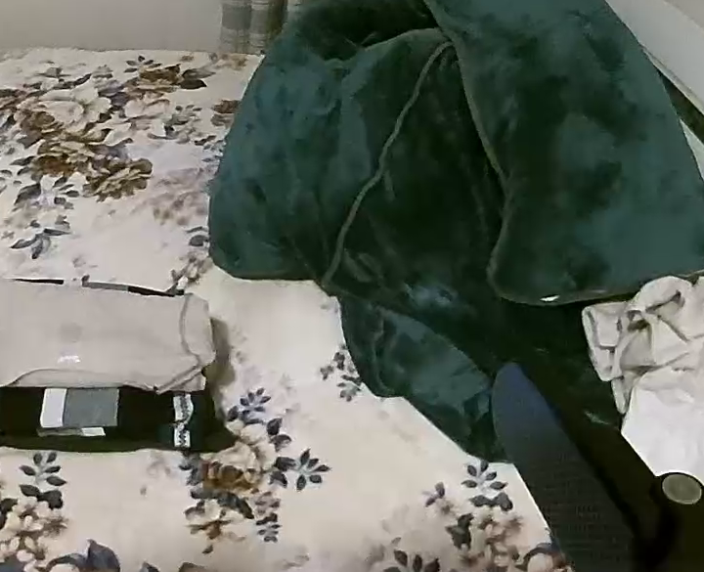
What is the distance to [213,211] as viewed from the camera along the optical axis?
839 mm

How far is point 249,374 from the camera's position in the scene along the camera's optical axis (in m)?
0.76

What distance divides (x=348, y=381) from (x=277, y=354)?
10.1cm

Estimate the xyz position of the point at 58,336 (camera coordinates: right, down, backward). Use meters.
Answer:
(-0.323, 0.067, -0.612)

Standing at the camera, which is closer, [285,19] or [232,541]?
[232,541]

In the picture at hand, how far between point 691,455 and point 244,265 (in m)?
0.69

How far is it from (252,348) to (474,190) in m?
0.37

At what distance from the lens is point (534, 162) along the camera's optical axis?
29.66 inches

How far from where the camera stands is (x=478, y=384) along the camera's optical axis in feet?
2.52

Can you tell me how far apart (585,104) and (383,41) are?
37.8 cm

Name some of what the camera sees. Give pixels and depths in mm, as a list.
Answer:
- beige garment (90, 332): 631 mm

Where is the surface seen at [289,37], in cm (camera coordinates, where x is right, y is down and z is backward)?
(-10.2, -43.1, -97.4)

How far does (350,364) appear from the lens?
79.8cm

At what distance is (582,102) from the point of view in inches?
29.12

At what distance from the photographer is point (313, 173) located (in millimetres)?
822

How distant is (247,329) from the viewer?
80.6 cm

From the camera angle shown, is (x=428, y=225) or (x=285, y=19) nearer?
(x=428, y=225)

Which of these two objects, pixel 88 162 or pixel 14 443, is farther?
pixel 88 162
